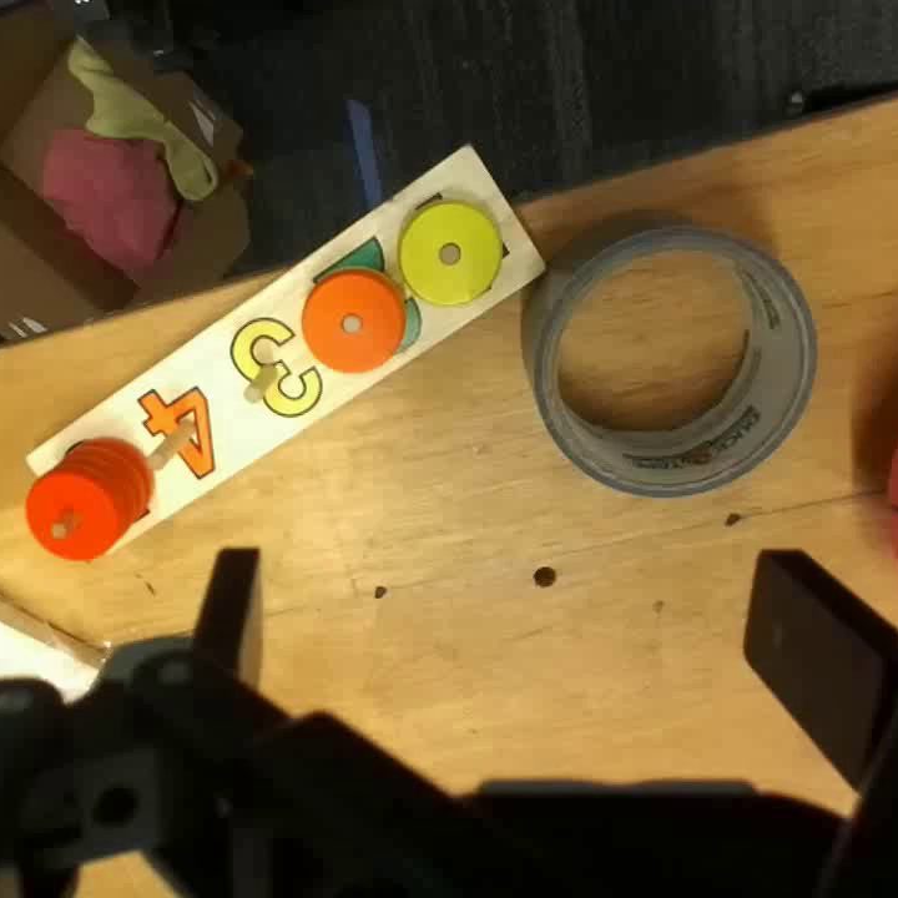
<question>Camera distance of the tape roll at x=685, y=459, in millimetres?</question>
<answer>~326 millimetres</answer>
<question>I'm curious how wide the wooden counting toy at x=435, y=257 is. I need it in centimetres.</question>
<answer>~5.3 centimetres</answer>
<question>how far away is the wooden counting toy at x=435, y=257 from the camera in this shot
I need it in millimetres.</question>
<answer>~321 millimetres</answer>
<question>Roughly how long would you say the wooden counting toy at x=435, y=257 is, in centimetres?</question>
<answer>~20.8 centimetres</answer>
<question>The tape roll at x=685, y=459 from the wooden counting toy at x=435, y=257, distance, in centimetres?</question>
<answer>~11.4 centimetres</answer>
